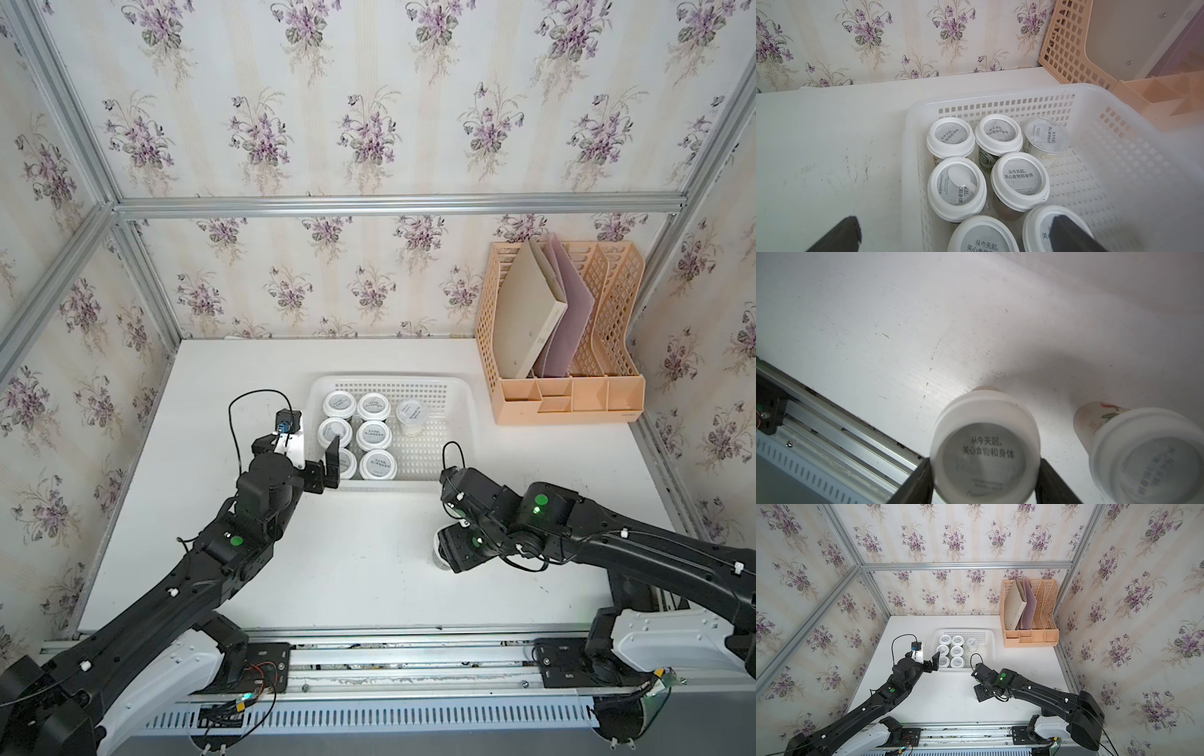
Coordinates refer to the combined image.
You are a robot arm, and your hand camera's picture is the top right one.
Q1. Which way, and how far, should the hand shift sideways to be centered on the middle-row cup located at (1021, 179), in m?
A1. right: 0.081 m

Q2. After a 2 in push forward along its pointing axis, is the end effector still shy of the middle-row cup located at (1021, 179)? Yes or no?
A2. yes

